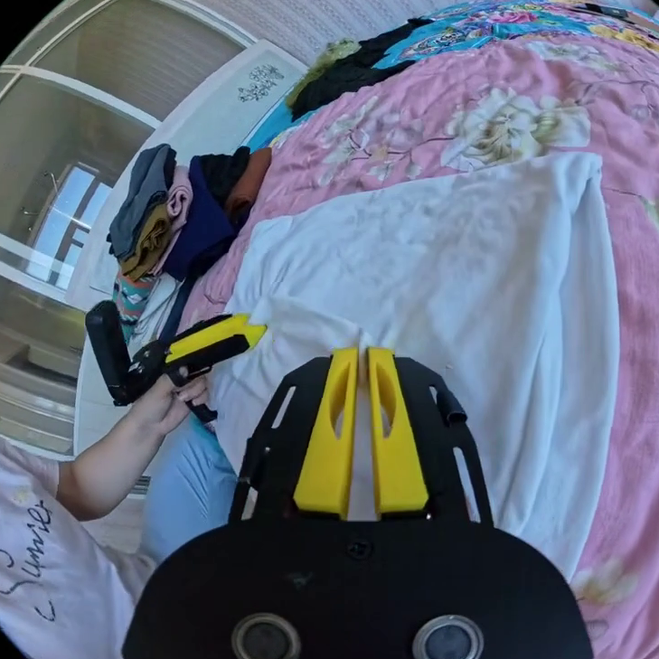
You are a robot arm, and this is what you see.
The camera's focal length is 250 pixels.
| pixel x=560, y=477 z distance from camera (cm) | 6.7 |
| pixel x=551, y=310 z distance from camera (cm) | 8.5 |
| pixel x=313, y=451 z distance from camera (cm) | 6.9 |
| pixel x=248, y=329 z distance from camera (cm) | 23.9 |
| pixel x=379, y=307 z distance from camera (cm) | 17.2 |
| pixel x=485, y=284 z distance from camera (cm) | 11.6 |
